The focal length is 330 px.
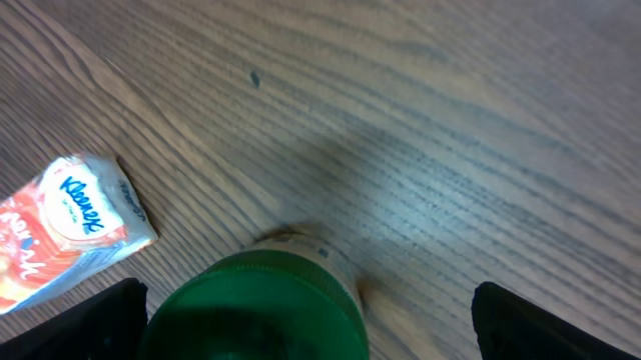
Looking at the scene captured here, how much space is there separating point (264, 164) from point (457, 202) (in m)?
0.103

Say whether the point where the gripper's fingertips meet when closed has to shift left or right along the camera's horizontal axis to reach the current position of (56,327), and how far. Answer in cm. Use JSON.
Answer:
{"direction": "left", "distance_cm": 5.3}

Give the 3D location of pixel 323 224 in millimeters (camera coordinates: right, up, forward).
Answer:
(3, -24, 171)

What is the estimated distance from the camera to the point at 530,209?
165mm

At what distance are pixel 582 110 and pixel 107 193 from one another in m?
0.243

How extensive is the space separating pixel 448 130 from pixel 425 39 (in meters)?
0.051

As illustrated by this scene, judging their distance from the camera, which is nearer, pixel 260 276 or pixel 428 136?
pixel 260 276

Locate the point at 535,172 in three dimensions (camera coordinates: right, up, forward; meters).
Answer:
(0.112, 0.003, 0.166)

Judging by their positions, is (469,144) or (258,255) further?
(469,144)

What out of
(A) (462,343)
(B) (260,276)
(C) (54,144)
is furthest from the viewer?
(C) (54,144)

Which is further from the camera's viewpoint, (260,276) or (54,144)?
(54,144)

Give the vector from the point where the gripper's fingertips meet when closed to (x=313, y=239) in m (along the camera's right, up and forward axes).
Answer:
(-0.002, 0.003, 0.075)

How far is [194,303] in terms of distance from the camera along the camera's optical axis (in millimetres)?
87

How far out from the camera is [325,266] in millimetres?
113

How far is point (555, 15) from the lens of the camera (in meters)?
0.172

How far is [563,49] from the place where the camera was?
0.170 m

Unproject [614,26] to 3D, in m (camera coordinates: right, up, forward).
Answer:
(0.156, 0.080, 0.169)

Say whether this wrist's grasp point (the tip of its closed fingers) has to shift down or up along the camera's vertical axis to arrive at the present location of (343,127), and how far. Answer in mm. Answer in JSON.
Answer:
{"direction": "up", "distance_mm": 62}

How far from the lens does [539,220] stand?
0.539 feet

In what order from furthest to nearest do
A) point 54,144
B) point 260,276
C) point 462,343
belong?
point 54,144
point 462,343
point 260,276

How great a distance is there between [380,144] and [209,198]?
0.096m

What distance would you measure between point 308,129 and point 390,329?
0.112 meters

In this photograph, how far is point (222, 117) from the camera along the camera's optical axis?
0.586ft

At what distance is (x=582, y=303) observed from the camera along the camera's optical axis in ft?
0.525

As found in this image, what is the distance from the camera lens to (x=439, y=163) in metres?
0.170

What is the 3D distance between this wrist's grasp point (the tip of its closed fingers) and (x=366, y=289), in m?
0.080

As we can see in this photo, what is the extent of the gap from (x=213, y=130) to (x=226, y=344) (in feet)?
0.398
